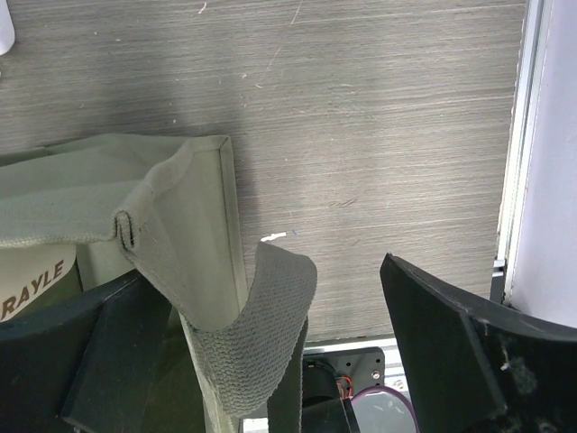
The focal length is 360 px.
Estimate depth: the surface at (325, 391).
A. 28.6 cm
B. 41.9 cm
B.
Say how far the surface at (235, 65) is from the surface at (533, 187).
A. 17.0 cm
B. 25.6 cm
C. 11.3 cm
D. 38.6 cm
D.
So how far away from us is the surface at (235, 65) in this picture?
A. 22.4 cm
B. 35.9 cm
B.
Compute the norm of the vector from the surface at (21, 364) to the surface at (192, 85).
A. 34.7 cm
B. 18.1 cm
A.
